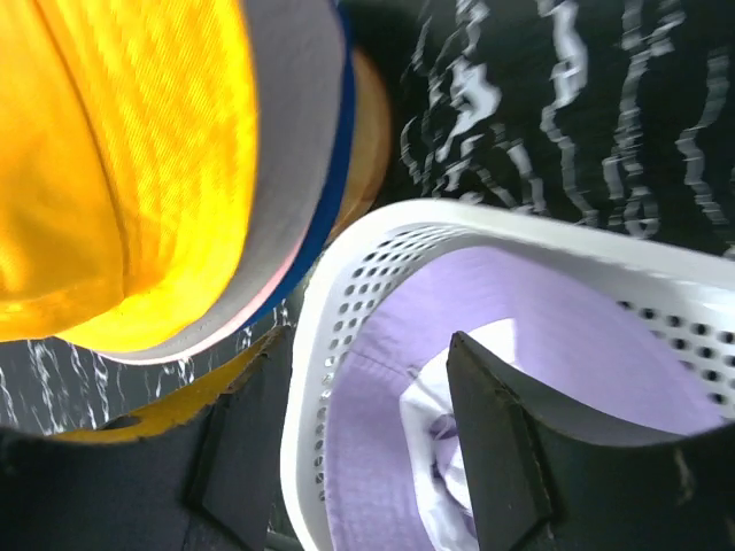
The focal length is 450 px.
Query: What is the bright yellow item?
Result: A fabric hat
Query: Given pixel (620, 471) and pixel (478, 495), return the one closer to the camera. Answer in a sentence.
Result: It's pixel (620, 471).
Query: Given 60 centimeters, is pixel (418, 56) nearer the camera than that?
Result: Yes
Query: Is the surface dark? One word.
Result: Yes
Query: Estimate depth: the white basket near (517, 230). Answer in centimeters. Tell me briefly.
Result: Looks like 18.3 centimeters.
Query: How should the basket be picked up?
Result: Grip it firmly by the rim and keep it level so the contents stay inside.
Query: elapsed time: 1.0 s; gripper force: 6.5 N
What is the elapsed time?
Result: 1.0 s
